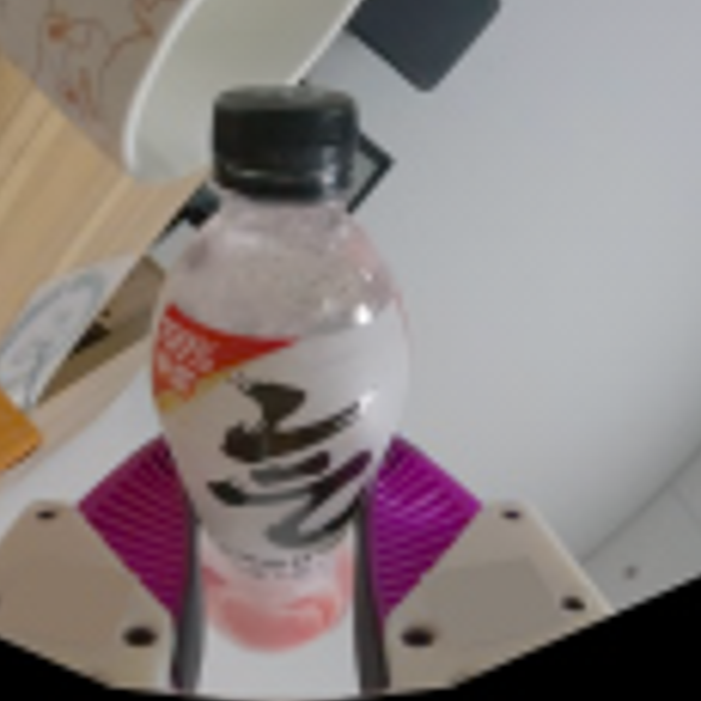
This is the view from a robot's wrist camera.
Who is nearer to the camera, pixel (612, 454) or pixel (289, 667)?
pixel (289, 667)

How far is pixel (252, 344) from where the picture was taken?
~0.3 ft

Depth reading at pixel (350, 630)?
~4.9 ft

